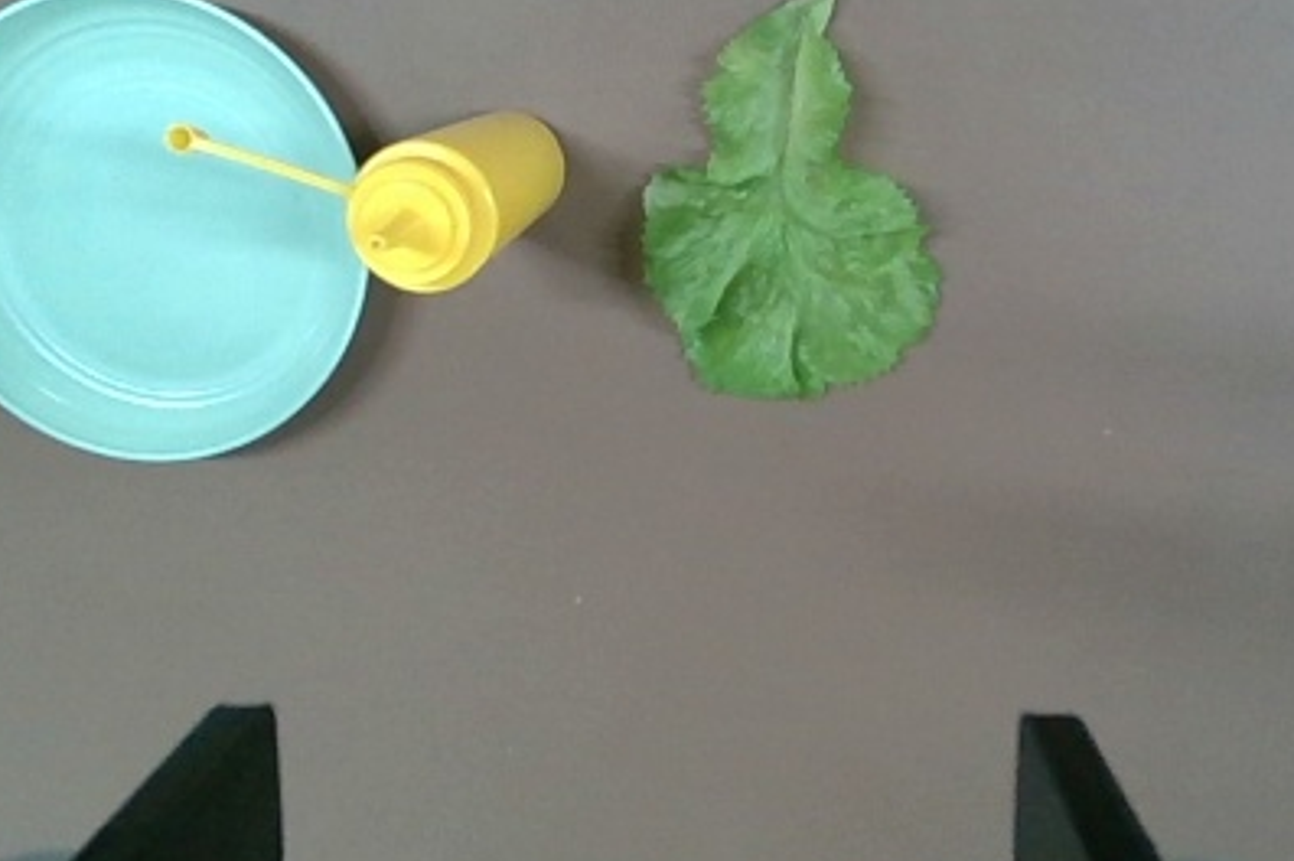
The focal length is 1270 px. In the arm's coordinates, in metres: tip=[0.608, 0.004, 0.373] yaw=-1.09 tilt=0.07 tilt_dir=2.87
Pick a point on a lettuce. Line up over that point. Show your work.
Lettuce: at (787, 242)
Where the gripper would land: (751, 277)
Offset right in the picture ≈ 0.015 m
Offset up in the picture ≈ 0.014 m
Picture right, in the arm's axes = (cos(yaw), sin(yaw)) = (cos(-1.09), sin(-1.09)) = (0.462, -0.887)
Picture up, in the arm's axes = (-sin(yaw), cos(yaw)) = (0.887, 0.462)
Move = offset right × picture right + offset up × picture up = 0.015 × (0.462, -0.887) + 0.014 × (0.887, 0.462) = (0.019, -0.007) m
Target = tip + move = (0.608, 0.004) + (0.019, -0.007) = (0.627, -0.003) m
Distance to move = √(0.019² + (-0.007)²) = 0.02025 m
Lined up already (within 0.02 m)? 0.02025 ≥ 0.02, so no
